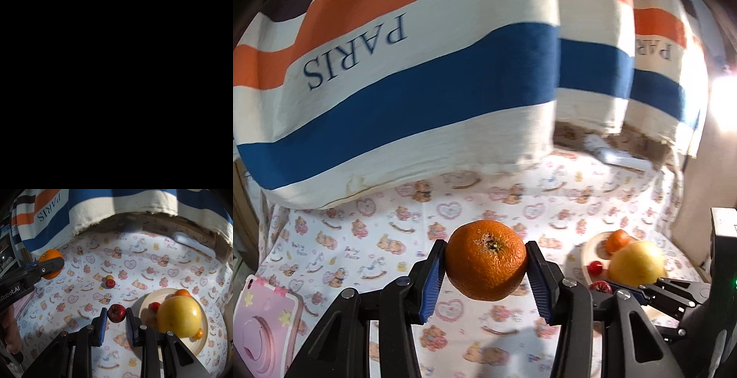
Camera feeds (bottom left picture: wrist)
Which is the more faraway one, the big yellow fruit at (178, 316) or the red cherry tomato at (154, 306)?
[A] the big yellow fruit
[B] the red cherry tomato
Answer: B
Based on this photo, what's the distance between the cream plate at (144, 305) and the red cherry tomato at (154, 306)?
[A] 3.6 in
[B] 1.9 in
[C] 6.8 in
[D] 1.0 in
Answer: D
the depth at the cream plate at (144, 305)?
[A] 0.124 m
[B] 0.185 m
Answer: B
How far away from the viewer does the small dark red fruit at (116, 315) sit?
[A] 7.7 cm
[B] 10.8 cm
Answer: B
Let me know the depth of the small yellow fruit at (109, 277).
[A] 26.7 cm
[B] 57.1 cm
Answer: A
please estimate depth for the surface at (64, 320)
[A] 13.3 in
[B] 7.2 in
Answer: B
